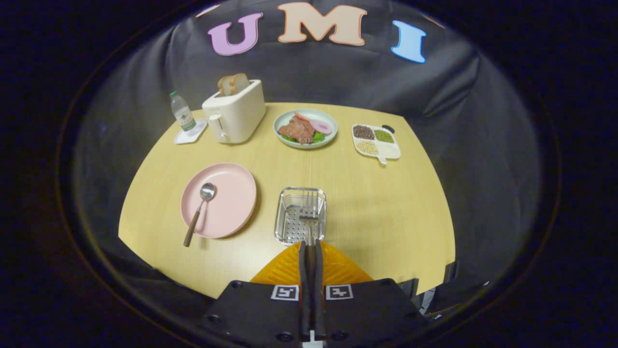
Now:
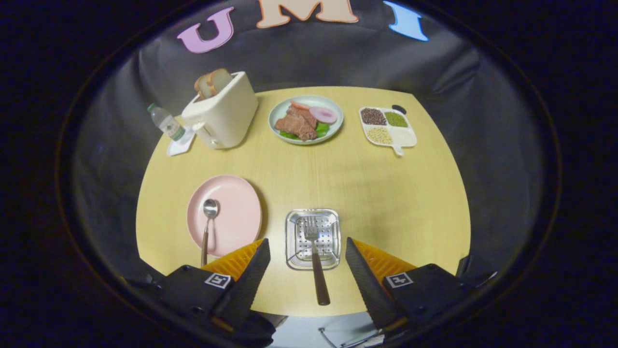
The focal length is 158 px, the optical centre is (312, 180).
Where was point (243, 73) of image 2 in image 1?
[259, 81]
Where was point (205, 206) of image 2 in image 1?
[203, 188]
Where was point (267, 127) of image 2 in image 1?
[271, 130]
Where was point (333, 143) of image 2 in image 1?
[327, 150]
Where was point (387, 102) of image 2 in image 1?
[378, 122]
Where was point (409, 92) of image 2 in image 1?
[399, 114]
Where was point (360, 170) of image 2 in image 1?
[347, 174]
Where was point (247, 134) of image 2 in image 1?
[253, 135]
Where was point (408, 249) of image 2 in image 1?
[391, 250]
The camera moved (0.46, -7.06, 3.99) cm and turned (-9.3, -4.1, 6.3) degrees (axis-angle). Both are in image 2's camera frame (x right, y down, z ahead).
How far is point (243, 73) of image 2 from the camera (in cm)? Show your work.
Same point in image 1: (259, 81)
Lens distortion: too large to triangulate
Depth by eye ≈ 32.2 cm
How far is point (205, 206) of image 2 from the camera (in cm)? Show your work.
Same point in image 1: (203, 188)
Lens distortion: too large to triangulate
Depth by eye ≈ 31.0 cm
